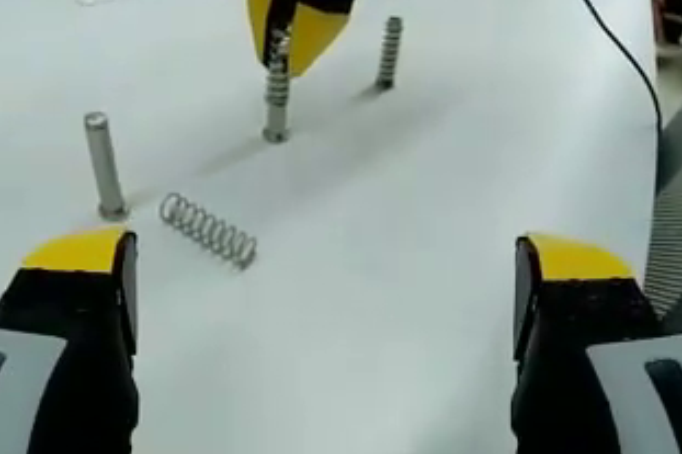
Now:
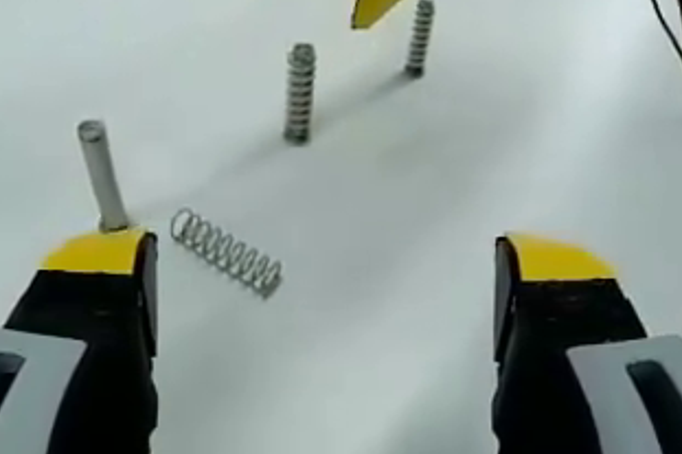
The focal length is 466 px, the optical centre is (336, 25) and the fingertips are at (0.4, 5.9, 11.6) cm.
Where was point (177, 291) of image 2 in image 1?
[162, 270]
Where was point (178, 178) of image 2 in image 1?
[168, 169]
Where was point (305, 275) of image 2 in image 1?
[282, 252]
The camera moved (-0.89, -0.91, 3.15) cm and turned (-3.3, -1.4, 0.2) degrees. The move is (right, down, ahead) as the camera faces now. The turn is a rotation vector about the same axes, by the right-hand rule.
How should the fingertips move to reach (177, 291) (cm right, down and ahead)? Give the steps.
Same point in image 1: (162, 270)
Lens distortion: too large to triangulate
Depth ≈ 15.7 cm
Right of the camera ≈ -6.4 cm
Down from the camera ≈ 10.7 cm
Offset = (right, down, depth) − fingertips = (-6.4, 10.7, 15.7) − (0.4, 5.9, 11.6) = (-6.8, 4.8, 4.1) cm
If I closed now, would that point be between the fingertips? no
